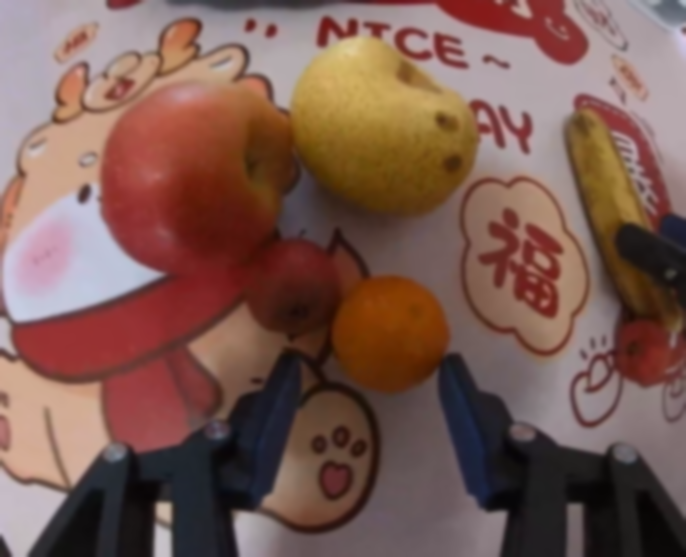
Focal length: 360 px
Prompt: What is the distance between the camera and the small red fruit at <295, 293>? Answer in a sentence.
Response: The small red fruit at <295, 293> sits about 112 mm away.

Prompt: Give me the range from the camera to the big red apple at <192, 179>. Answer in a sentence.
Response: I'd say 87 mm.

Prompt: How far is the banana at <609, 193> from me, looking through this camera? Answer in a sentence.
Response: The banana at <609, 193> sits about 141 mm away.

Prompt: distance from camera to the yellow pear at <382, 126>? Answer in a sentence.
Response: The camera is 98 mm from the yellow pear at <382, 126>.

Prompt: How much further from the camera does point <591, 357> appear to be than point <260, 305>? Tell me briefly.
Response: By about 36 mm.

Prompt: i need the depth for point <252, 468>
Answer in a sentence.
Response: Its depth is about 68 mm.

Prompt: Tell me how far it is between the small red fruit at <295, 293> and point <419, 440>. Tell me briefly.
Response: 79 mm

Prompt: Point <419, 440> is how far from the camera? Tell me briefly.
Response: 133 mm or so.

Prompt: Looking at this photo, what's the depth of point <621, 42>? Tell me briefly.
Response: Depth: 234 mm.

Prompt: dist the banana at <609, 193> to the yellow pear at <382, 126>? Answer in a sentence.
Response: I get 131 mm.

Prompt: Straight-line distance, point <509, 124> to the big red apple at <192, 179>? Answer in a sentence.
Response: It's about 170 mm.

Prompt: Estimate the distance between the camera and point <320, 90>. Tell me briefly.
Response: Looks like 102 mm.

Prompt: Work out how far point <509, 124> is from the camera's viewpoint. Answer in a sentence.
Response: It's roughly 173 mm from the lens.

